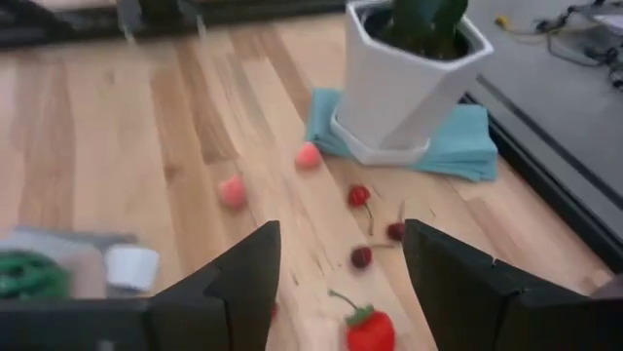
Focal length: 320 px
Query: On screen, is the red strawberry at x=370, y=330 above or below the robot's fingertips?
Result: below
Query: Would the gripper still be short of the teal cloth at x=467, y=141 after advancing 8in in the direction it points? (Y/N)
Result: Y
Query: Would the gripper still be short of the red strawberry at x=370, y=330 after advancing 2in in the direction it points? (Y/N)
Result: Y
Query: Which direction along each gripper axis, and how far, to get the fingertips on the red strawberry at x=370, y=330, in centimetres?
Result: right 3.4cm; down 14.0cm; forward 9.1cm
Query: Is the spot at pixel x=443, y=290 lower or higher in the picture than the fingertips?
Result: lower
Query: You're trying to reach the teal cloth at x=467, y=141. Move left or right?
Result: right
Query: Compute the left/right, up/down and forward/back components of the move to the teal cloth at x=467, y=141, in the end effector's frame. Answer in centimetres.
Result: right 17.7cm; down 3.8cm; forward 27.8cm
